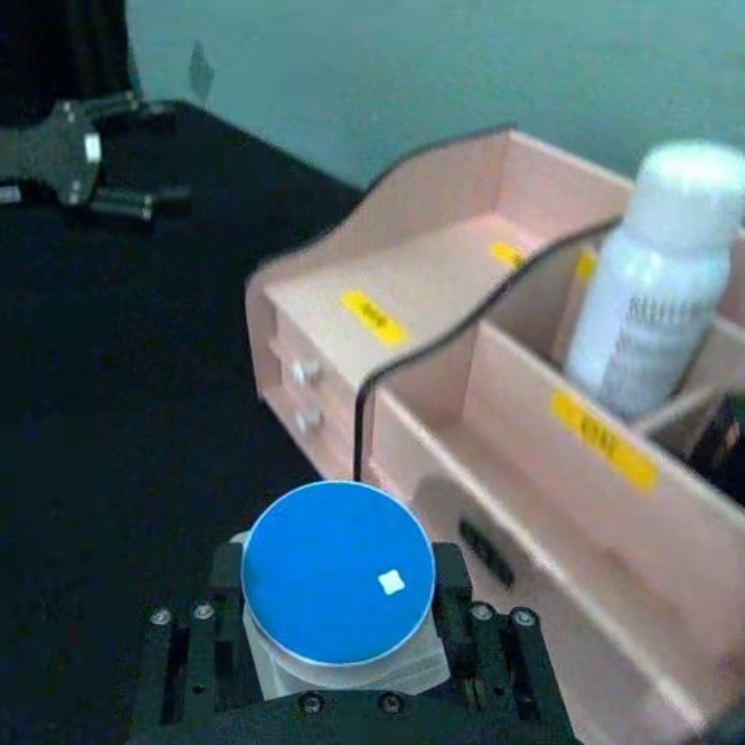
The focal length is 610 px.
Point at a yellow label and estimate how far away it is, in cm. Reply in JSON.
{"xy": [632, 464], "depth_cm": 22.7}
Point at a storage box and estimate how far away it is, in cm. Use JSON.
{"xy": [412, 332], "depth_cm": 31.2}
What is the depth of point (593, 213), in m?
0.336
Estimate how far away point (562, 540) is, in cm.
26.1
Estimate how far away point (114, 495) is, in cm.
34.4
